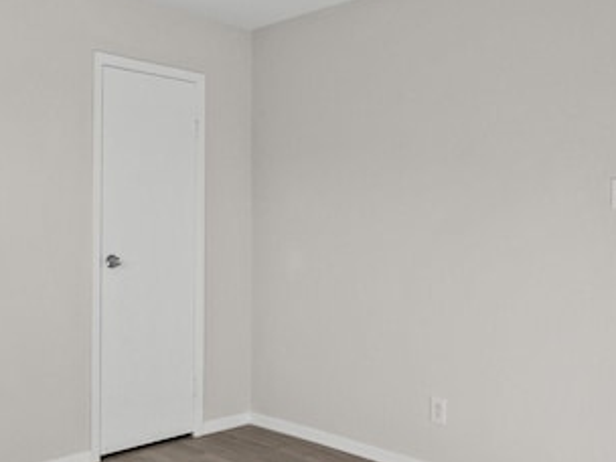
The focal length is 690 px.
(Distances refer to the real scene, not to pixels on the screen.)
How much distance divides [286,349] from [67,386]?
1.37 metres

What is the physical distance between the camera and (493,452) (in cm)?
334

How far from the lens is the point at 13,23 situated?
3.26m

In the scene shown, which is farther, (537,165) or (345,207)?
(345,207)

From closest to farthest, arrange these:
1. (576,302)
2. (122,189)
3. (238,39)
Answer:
(576,302) < (122,189) < (238,39)

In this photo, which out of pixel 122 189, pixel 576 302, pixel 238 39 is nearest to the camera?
pixel 576 302

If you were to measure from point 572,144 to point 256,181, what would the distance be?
2.04 m

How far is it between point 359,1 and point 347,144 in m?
0.81

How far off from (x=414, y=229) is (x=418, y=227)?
0.09 feet

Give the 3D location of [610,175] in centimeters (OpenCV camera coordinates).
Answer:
(125, -23, 299)

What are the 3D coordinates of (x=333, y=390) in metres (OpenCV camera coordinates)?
(0.14, 0.93, 4.02)

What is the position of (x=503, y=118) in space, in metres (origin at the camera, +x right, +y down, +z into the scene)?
(0.91, -0.53, 3.33)

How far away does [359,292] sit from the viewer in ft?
12.8

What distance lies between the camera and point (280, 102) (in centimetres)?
433

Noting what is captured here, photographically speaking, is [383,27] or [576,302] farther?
[383,27]

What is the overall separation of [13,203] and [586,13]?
2.76 meters

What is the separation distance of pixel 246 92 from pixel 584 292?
7.99ft

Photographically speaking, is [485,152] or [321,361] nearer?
[485,152]

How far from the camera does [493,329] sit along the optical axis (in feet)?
11.0

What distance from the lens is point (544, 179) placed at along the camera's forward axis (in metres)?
3.19

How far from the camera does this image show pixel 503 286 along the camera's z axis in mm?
3325

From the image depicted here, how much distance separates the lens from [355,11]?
12.9 ft

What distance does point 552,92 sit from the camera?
3.16m
